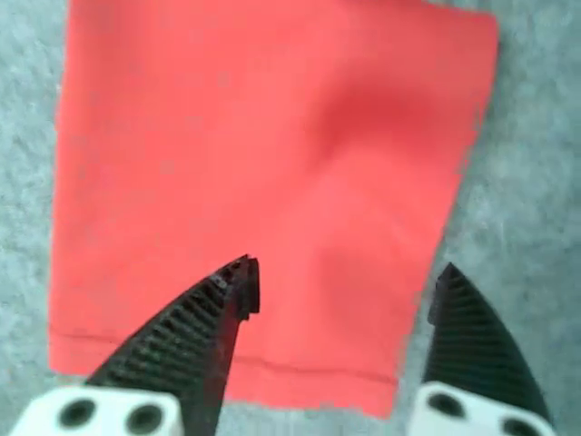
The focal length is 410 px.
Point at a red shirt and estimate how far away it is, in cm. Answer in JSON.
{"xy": [263, 163], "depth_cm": 17.2}
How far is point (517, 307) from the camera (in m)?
0.191
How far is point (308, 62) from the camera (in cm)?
15.5
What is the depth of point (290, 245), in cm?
18.7
